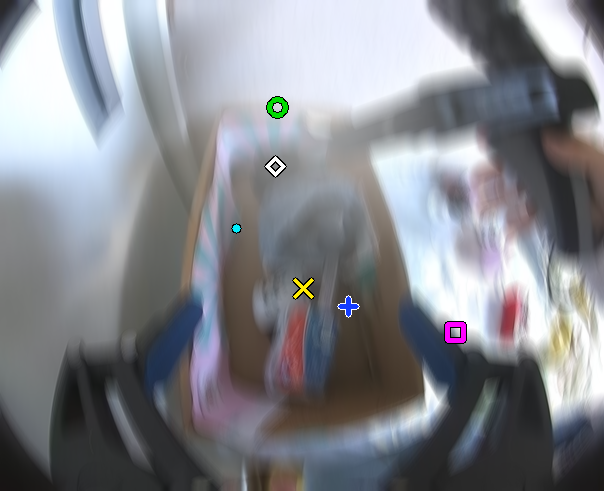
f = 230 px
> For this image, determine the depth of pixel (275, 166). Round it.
Looking through the camera, pixel (275, 166) is about 28 cm away.
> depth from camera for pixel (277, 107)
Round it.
Pixel (277, 107) appears at a camera distance of 24 cm.
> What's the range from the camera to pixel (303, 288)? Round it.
The camera's distance to pixel (303, 288) comes out to 22 cm.
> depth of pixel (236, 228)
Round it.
Relative to the camera, pixel (236, 228) sits at a depth of 26 cm.
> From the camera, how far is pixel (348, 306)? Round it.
The camera sees pixel (348, 306) at a depth of 24 cm.
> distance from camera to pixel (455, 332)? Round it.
The range from the camera to pixel (455, 332) is 22 cm.
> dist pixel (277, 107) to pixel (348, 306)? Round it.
Going straight from pixel (277, 107) to pixel (348, 306) covers 24 cm.
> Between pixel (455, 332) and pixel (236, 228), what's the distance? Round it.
The distance separating pixel (455, 332) and pixel (236, 228) is roughly 29 cm.
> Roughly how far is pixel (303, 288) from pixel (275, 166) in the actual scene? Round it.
The estimated distance from pixel (275, 166) to pixel (303, 288) is 16 cm.
